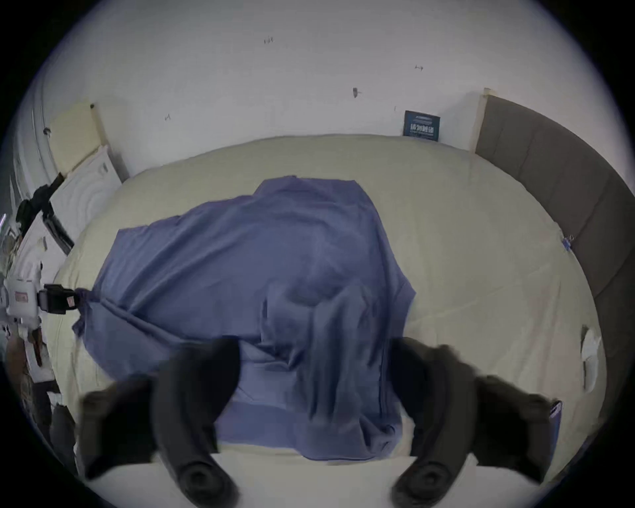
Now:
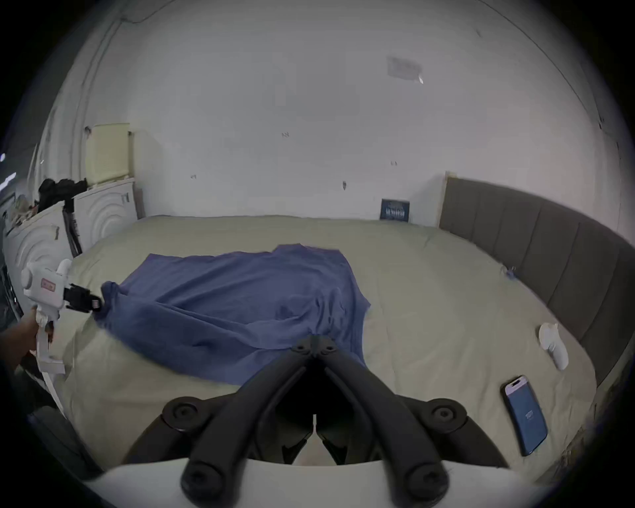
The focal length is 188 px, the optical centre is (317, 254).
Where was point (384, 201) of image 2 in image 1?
[408, 114]
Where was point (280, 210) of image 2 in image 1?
[275, 131]
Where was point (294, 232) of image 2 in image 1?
[292, 157]
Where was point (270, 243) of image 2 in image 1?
[255, 180]
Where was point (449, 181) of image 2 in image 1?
[490, 100]
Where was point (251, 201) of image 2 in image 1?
[238, 127]
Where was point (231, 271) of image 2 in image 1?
[197, 236]
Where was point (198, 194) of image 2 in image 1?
[176, 135]
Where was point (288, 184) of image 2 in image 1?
[281, 98]
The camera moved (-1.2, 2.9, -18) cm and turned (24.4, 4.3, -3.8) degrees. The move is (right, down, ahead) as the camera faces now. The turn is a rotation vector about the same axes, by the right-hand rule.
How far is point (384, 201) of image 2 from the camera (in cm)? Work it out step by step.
In image 1: (408, 114)
Lens distortion: too large to triangulate
Depth by eye ≈ 101.6 cm
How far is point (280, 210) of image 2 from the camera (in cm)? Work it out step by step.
In image 1: (275, 131)
Lens distortion: too large to triangulate
Depth by eye ≈ 107.3 cm
